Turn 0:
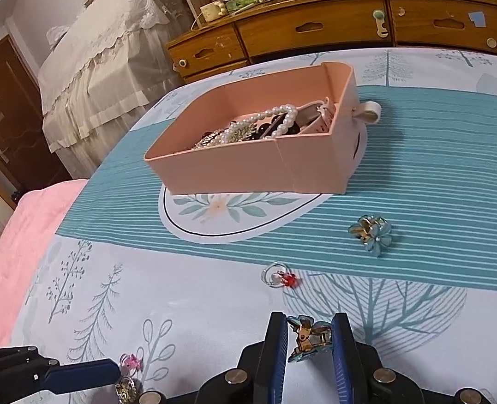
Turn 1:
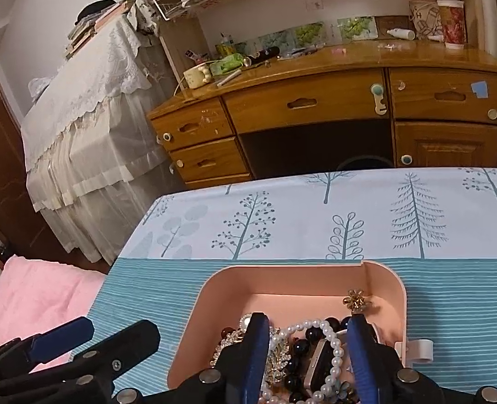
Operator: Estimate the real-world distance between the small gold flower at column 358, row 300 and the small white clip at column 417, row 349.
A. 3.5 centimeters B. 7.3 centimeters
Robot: B. 7.3 centimeters
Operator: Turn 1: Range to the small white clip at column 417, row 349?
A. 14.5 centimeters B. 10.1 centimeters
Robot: A. 14.5 centimeters
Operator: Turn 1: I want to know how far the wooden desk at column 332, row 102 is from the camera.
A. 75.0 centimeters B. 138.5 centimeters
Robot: A. 75.0 centimeters
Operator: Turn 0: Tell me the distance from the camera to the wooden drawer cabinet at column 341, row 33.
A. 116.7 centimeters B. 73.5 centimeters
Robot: B. 73.5 centimeters
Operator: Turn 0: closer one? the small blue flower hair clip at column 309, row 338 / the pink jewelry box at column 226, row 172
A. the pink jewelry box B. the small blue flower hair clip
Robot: B. the small blue flower hair clip
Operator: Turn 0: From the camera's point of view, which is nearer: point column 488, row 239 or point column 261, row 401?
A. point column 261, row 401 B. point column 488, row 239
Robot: A. point column 261, row 401
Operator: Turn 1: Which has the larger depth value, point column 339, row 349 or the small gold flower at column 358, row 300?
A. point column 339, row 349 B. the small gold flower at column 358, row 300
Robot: B. the small gold flower at column 358, row 300
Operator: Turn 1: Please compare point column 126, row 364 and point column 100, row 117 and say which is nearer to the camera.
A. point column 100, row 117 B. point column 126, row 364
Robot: B. point column 126, row 364
